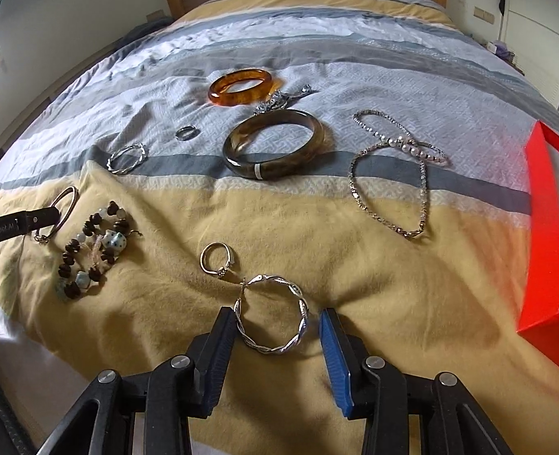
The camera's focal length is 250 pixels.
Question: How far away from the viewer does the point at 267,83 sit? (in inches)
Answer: 9.6

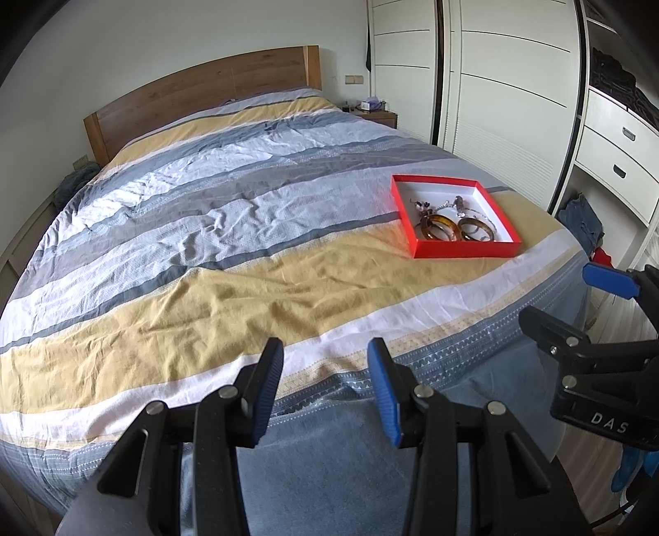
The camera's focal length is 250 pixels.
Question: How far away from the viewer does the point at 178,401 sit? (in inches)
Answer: 8.5

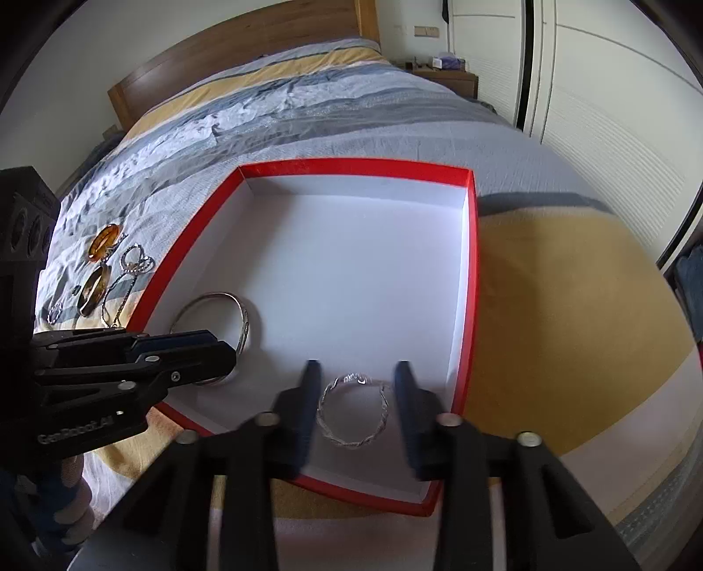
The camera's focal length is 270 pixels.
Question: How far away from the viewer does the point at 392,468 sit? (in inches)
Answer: 4.4

